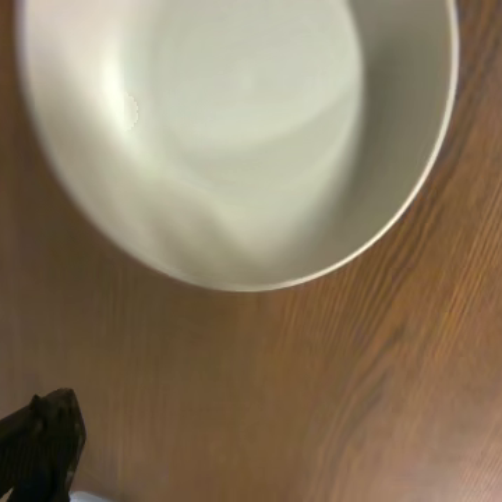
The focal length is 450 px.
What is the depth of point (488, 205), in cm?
23.4
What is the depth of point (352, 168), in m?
0.244
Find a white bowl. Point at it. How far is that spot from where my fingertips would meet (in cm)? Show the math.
Where the fingertips would meet: at (297, 415), depth ≈ 9.5 cm
White bowl: at (241, 116), depth ≈ 24.9 cm
Forward = object depth − fingertip depth = 24.9 − 9.5 = 15.4 cm
Right of the fingertips ≈ -3.1 cm
Down from the fingertips ≈ -10.8 cm
Straight-line distance = √(forward² + right² + down²) = √(15.4² + (-3.1)² + (-10.8)²) = 19.1 cm
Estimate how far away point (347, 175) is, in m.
0.246
